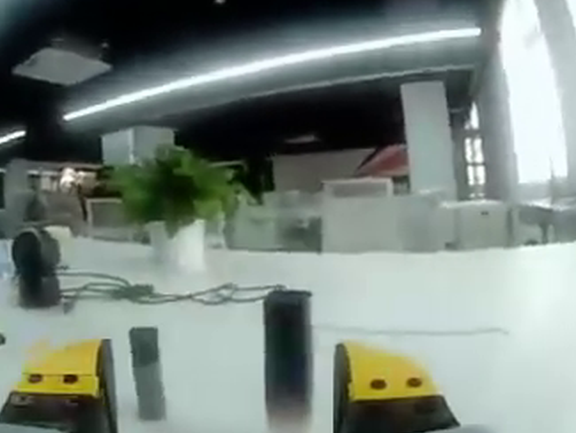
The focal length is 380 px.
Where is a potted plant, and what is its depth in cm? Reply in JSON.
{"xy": [174, 190], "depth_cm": 91.6}
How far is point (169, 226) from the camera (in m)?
0.928
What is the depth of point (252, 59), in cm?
414.3
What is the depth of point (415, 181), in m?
4.434
